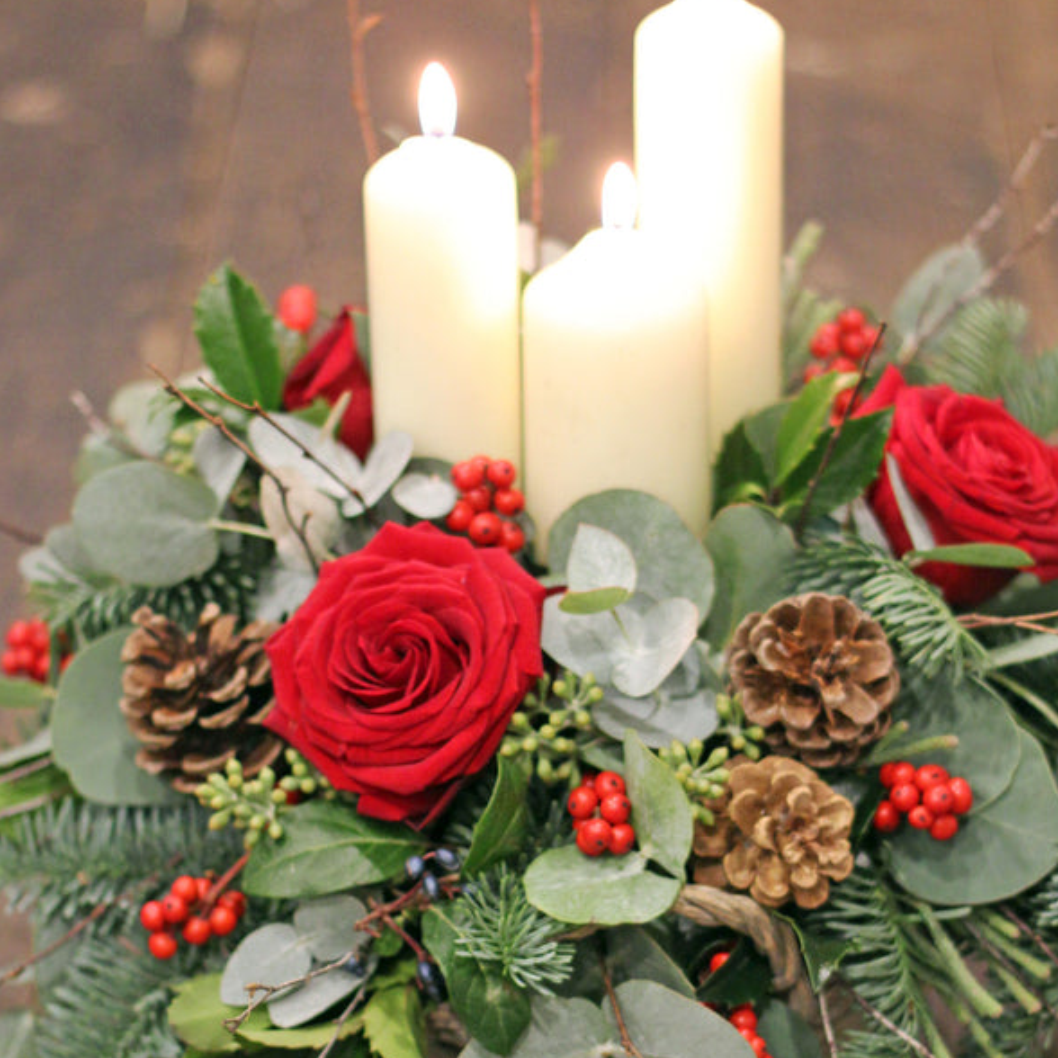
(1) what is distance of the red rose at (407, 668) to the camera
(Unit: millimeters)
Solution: ~897 millimeters
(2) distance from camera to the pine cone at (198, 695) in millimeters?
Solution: ~941 millimeters
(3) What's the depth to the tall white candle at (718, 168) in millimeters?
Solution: ~969 millimeters
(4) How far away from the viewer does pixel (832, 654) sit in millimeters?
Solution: ~911 millimeters
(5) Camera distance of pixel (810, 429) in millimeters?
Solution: ~965 millimeters
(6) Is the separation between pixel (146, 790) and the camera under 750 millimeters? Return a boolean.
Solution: false
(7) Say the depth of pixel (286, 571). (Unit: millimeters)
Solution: ~984 millimeters
